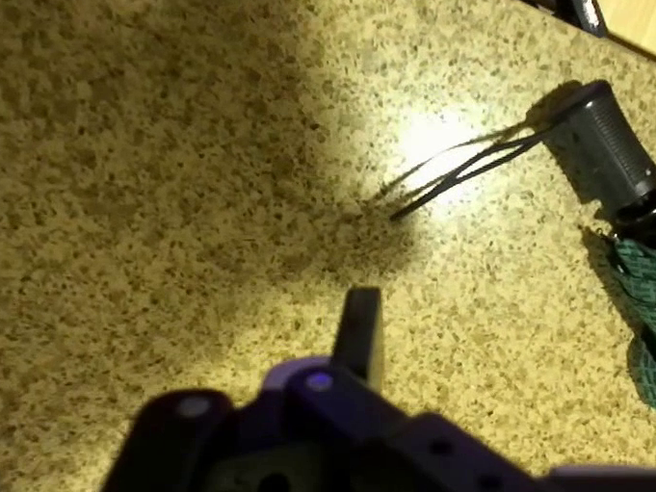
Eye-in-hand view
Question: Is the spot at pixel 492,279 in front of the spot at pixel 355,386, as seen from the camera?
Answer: No.

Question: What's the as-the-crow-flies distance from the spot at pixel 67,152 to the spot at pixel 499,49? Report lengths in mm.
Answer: About 209 millimetres.

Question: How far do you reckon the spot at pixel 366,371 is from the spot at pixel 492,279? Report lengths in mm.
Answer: About 249 millimetres.

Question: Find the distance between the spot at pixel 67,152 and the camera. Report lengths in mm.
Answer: About 343 millimetres.

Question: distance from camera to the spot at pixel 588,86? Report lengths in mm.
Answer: About 330 millimetres.

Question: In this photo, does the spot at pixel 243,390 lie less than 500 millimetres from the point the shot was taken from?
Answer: Yes.

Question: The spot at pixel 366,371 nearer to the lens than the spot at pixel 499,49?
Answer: Yes.

